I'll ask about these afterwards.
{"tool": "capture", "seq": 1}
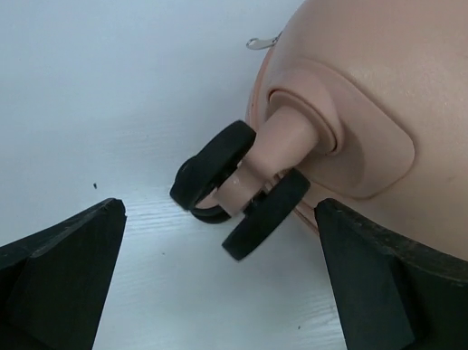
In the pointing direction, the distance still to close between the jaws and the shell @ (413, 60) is 4.3 cm.
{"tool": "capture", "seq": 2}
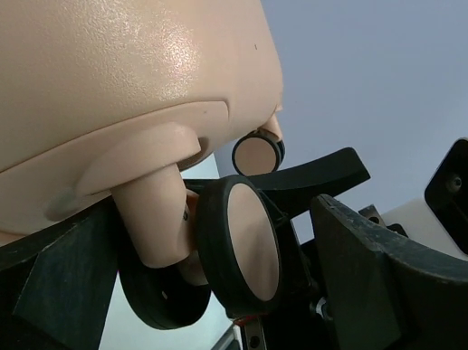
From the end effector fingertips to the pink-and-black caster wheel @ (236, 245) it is 3.3 cm.
